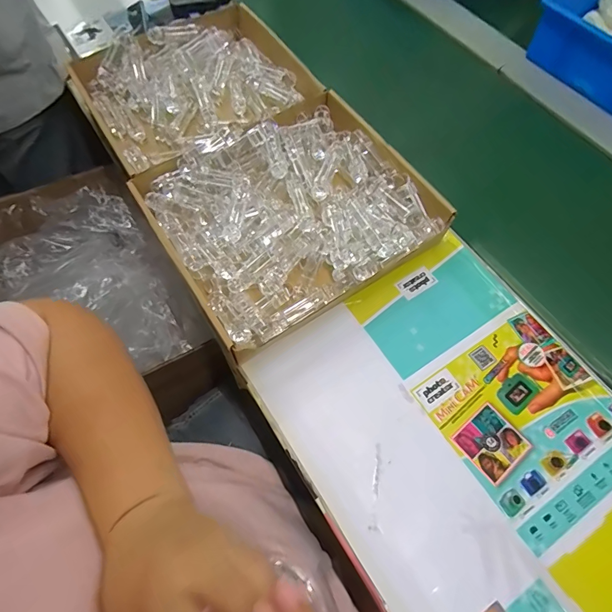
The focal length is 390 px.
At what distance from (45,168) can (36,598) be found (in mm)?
924

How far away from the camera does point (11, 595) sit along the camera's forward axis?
0.628 feet

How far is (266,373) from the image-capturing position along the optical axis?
1.490 ft

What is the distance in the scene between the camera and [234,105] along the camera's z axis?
2.044ft

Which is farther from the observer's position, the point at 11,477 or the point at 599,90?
the point at 599,90

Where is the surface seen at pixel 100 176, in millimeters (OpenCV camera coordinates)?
(-375, -236, 712)

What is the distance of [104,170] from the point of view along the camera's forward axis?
70.7 centimetres

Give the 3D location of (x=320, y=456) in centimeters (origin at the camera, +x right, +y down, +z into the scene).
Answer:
(1.6, 16.2, 41.9)

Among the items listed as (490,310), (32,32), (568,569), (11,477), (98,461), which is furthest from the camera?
(32,32)

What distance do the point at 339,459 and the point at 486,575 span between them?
0.550 ft

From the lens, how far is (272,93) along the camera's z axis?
0.619m

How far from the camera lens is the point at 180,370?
1.880 feet

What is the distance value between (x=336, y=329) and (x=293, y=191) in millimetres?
192

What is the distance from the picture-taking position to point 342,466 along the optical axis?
41.1 cm

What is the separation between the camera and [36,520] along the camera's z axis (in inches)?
9.07

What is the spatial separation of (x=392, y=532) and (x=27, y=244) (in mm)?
688

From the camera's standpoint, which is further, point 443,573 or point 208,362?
point 208,362

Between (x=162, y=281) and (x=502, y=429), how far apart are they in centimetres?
56.4

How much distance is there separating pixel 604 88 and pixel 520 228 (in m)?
0.333

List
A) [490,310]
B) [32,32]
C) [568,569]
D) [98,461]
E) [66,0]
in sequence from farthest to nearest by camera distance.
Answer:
[66,0]
[32,32]
[490,310]
[568,569]
[98,461]

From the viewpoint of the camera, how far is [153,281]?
2.246ft

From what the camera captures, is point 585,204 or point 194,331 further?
point 585,204

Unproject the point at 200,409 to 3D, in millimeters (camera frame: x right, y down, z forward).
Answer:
(-154, 151, 568)
